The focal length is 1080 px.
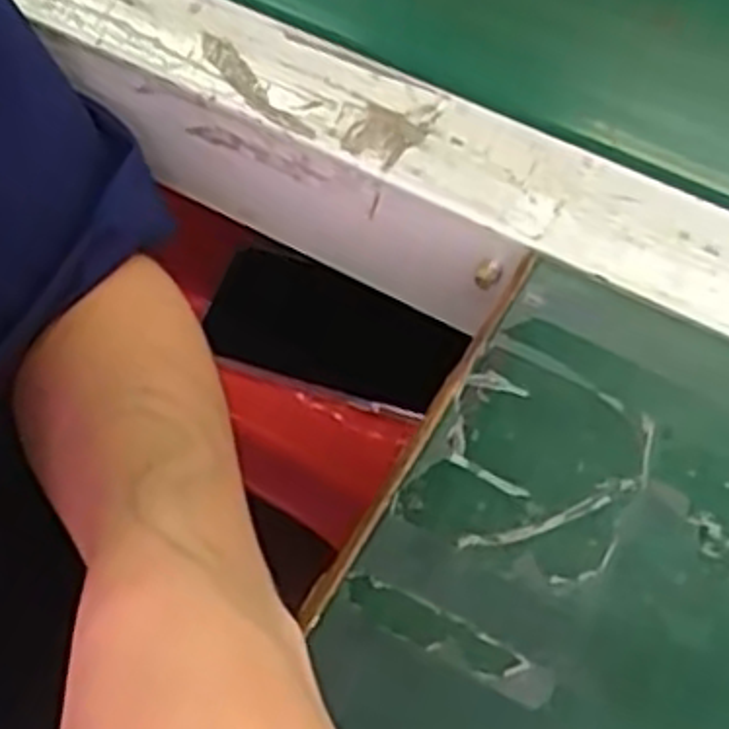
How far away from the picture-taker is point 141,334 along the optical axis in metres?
0.31

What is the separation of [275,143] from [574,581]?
15.6 cm

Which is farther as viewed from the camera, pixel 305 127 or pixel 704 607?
pixel 305 127

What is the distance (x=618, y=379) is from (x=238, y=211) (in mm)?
149

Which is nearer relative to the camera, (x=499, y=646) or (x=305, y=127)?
(x=499, y=646)

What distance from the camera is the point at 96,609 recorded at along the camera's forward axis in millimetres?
205

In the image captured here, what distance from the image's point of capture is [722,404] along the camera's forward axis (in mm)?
275

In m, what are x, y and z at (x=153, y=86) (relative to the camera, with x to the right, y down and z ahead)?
(-0.067, -0.087, 0.334)

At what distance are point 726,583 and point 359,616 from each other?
0.283ft

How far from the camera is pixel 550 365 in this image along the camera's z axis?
0.28 metres

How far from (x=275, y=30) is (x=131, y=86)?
0.161 ft

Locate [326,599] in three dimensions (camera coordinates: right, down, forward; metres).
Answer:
(-0.009, 0.055, 0.254)

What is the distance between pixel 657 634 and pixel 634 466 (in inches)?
1.56

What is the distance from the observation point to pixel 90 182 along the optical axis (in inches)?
12.42

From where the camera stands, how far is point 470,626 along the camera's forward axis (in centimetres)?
25.1

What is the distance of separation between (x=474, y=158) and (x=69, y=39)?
0.14 m

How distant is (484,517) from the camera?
0.26 meters

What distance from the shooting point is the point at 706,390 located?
27.8 cm

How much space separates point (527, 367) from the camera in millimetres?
282

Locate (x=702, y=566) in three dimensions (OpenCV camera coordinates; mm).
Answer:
(79, 47, 260)
